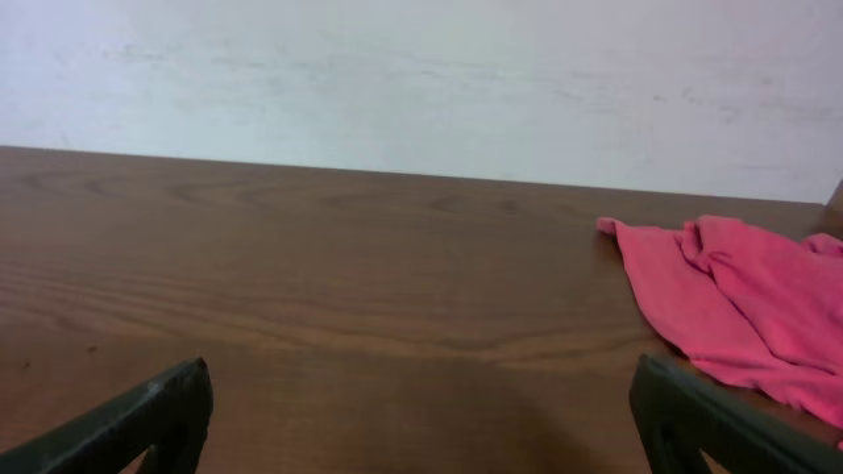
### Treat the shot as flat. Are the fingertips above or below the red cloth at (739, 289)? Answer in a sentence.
The fingertips appear below the red cloth at (739, 289) in the shot.

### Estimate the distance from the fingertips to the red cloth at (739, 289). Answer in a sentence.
The straight-line distance between the gripper tips and the red cloth at (739, 289) is 43.9 cm.

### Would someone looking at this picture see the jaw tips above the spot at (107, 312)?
No.

